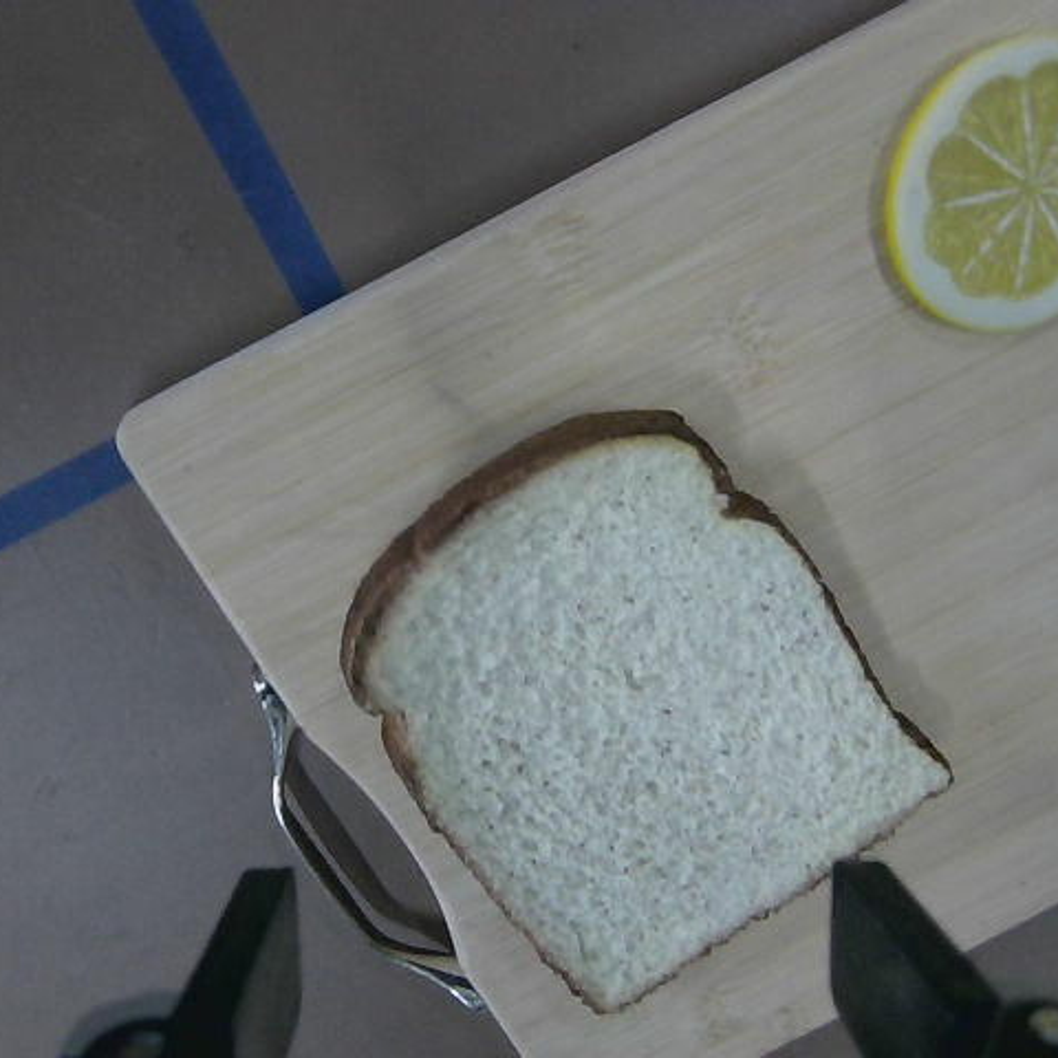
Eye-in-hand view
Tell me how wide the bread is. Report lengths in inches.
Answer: 3.9
